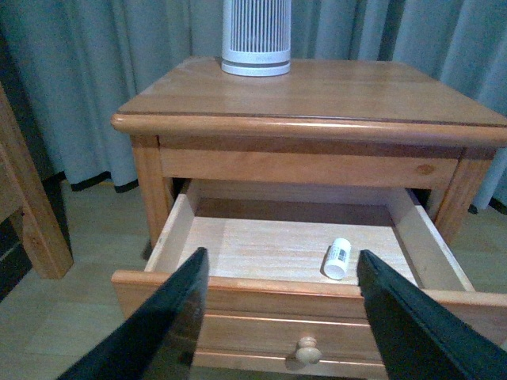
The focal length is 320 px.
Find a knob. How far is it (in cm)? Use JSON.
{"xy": [307, 349], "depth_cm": 30.4}
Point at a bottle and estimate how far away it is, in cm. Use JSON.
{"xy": [337, 259], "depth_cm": 41.7}
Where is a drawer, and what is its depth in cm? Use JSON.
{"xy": [254, 297], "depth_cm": 28.5}
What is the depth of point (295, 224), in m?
0.522
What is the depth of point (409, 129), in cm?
36.0
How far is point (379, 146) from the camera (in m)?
0.382
